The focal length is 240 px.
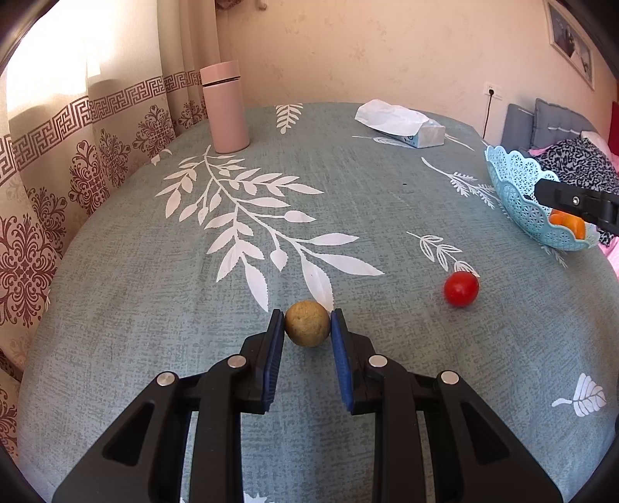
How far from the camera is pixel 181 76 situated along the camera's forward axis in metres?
0.43

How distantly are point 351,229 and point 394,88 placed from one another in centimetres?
121.6

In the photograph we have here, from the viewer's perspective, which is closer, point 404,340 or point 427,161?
point 404,340

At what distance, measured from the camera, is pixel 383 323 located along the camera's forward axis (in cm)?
14.3

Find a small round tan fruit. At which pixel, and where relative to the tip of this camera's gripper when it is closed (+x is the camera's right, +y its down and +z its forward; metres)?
(308, 324), offset (0.001, -0.001, -0.018)

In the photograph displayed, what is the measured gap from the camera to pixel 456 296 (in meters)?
0.13

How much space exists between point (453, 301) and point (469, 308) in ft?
0.09

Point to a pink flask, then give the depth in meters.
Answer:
[225, 106], 0.310 meters

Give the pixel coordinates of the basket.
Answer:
[515,182]

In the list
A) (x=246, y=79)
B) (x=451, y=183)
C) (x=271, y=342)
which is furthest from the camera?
(x=246, y=79)

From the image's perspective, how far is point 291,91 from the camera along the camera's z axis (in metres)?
0.98

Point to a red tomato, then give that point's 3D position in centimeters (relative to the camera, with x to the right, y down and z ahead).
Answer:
(461, 288), at (9.9, 2.1, 12.8)

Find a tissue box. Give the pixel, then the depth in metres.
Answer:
(402, 124), 0.333 metres

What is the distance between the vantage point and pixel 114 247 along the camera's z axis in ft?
0.62

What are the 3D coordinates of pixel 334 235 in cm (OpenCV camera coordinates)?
(2.4, -1.7, 20.5)

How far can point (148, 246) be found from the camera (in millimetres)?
198

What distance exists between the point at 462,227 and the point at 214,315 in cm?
24.1

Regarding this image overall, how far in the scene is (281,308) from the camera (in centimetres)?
15.4

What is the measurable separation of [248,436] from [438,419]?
0.09m

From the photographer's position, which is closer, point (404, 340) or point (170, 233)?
point (404, 340)

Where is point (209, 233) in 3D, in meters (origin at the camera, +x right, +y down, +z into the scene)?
(-0.090, -0.020, 0.209)

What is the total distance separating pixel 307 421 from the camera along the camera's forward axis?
0.10 meters
